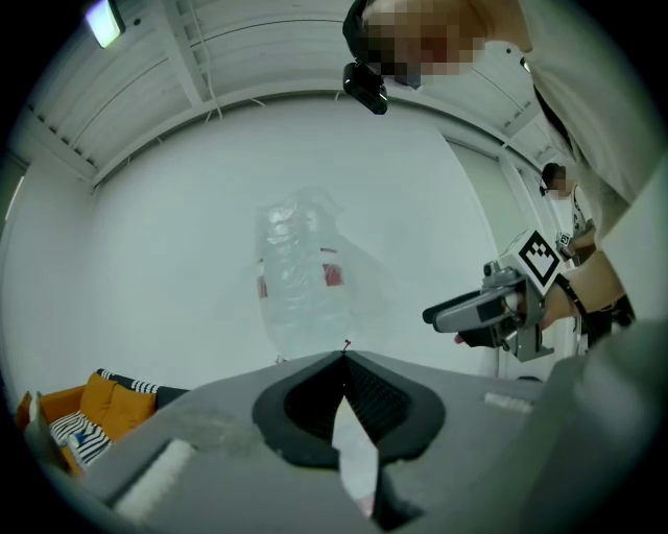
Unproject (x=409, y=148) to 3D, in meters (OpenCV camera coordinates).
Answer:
(0.519, -0.882, 0.930)

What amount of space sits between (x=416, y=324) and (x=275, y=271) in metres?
0.749

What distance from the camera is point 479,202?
974mm

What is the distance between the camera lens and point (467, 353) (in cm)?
76.8

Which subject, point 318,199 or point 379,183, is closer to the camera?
point 318,199

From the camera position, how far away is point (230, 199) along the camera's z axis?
73.6 cm

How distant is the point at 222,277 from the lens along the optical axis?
26.57 inches

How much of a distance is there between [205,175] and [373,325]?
1346 mm

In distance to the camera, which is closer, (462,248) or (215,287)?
(215,287)

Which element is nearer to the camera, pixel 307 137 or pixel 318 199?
pixel 318 199

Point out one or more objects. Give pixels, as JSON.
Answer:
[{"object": "big clear bottle", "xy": [303, 276]}]

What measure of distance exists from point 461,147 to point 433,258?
64.35 inches

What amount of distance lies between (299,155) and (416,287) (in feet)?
3.348

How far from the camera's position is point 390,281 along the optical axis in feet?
2.541

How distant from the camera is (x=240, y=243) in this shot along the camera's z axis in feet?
2.326

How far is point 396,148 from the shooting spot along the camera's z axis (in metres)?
0.911

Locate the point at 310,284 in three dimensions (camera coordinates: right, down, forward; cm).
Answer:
(-6.8, 3.8, 37.6)

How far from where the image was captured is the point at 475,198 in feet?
3.183
